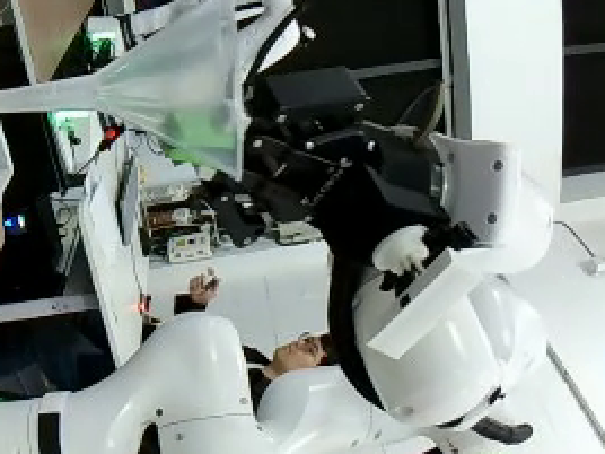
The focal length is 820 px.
Tell me the distance from the viewpoint to the point at (165,387).
(A) 3.22 m (B) 0.87 m (C) 1.67 m (D) 6.21 m
=> B
How far into the scene is the point at (348,125), counting from the camera?
(A) 1.41 m (B) 2.46 m (C) 0.47 m (D) 0.81 m
=> C
What's the distance to the point at (129,312) from the camera position?
(A) 1.16 m (B) 2.26 m
=> B
Tell me which of the point at (425,256) and the point at (590,170) sits nearer to the lens.
(A) the point at (425,256) (B) the point at (590,170)
=> A
More than 5 m between the camera and the point at (141,312)?
(A) Yes (B) No
=> B
How far apart are the point at (141,312) and the point at (129,312) in real space, point to point?
(A) 0.53 m (B) 0.26 m (C) 0.13 m
=> B
Depth estimate for the point at (344,48), please.
(A) 18.16 m (B) 4.93 m (C) 9.46 m
=> B
Could you work out the distance between the point at (344,48) and the point at (348,125)?
(A) 1.22 m (B) 0.63 m (C) 2.36 m (D) 4.58 m
=> D
